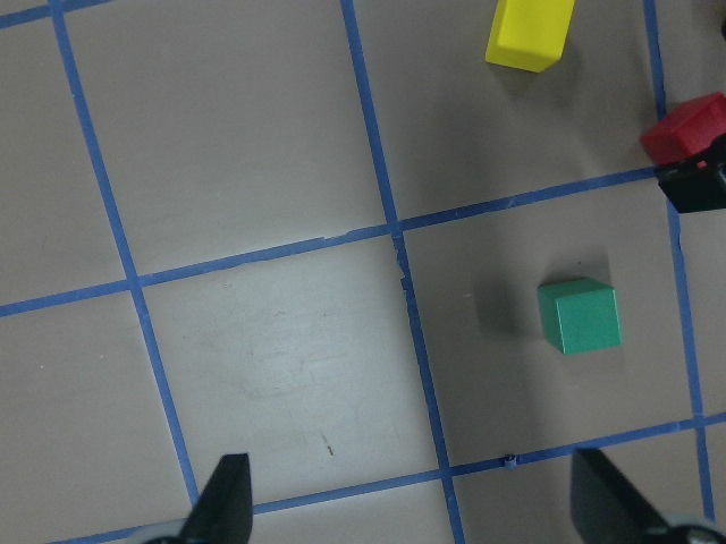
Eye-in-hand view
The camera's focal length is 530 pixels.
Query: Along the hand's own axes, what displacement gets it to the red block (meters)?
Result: right: 0.231m, then up: 0.139m, then forward: 0.258m
